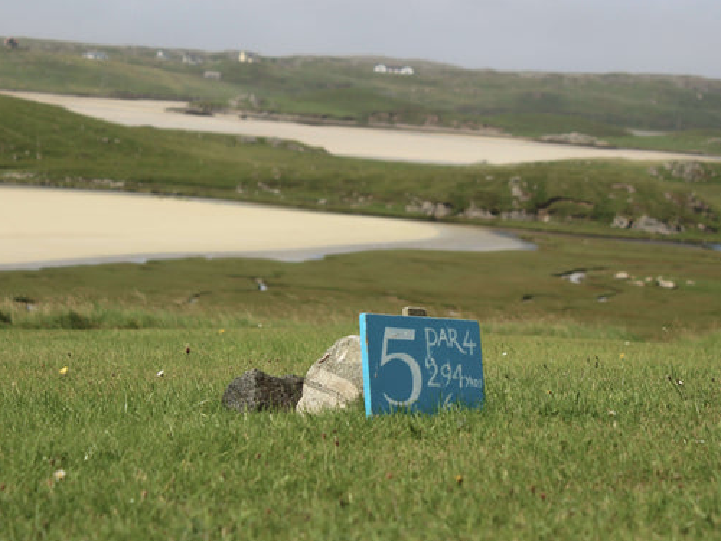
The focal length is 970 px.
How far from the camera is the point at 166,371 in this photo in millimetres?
15912

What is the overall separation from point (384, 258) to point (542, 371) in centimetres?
5940

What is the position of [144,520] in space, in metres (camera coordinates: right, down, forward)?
(-1.75, 2.03, 8.05)

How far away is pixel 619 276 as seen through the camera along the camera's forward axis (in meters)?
69.1

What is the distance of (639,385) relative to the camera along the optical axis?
13.7 metres

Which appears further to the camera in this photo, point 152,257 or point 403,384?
point 152,257

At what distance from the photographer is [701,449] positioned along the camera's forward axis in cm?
959

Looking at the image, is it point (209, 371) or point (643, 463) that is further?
point (209, 371)

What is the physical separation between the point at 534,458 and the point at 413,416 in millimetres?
1913

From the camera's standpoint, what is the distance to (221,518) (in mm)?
8000

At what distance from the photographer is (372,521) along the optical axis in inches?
314

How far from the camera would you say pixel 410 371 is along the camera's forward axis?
443 inches

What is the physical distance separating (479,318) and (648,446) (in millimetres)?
33595

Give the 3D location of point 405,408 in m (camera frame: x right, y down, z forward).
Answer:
(0.52, 1.59, 11.18)

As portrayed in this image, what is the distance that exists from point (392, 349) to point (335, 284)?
4884 centimetres

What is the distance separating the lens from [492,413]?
11353 mm

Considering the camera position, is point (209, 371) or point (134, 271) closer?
point (209, 371)

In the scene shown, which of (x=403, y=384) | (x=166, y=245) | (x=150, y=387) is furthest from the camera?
(x=166, y=245)

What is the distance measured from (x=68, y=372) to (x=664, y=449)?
9.90 meters

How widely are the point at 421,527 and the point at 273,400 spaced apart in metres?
4.51

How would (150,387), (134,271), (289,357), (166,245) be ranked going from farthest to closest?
(166,245), (134,271), (289,357), (150,387)

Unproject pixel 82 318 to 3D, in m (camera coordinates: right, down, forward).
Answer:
(-8.49, 1.45, 30.34)

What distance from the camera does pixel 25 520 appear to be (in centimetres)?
811
